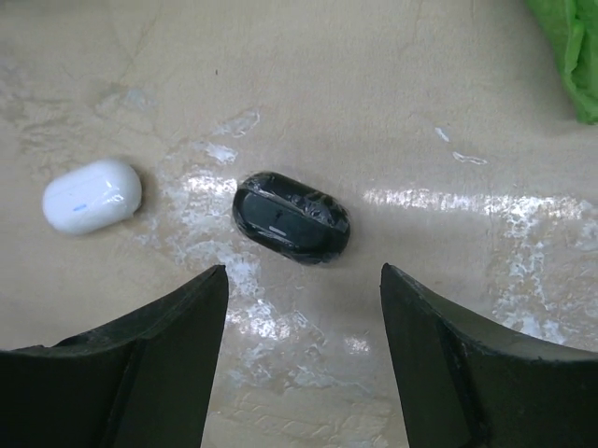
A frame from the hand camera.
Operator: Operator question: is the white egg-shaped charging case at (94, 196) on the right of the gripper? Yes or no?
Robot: No.
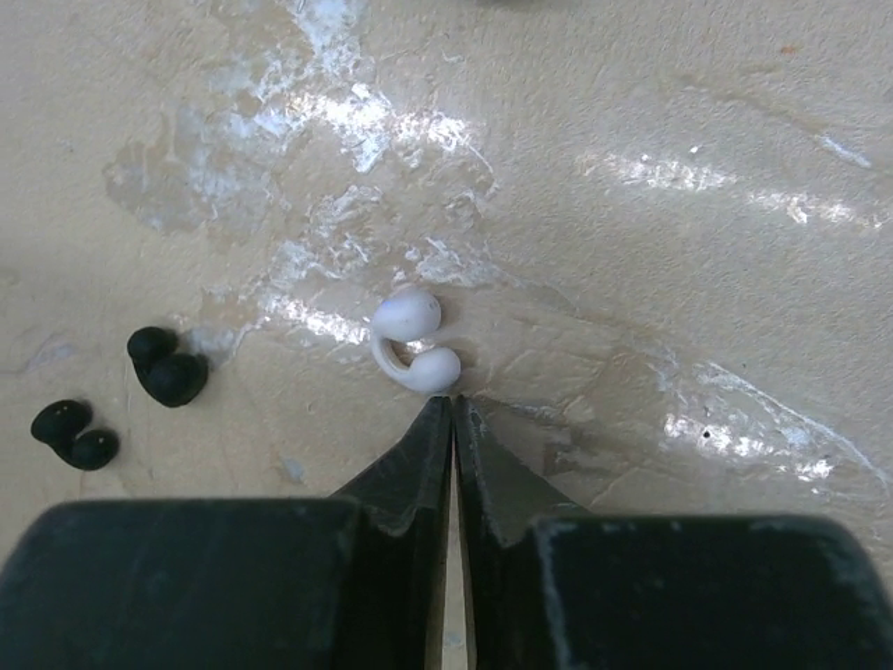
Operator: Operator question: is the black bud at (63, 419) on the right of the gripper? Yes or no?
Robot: No.
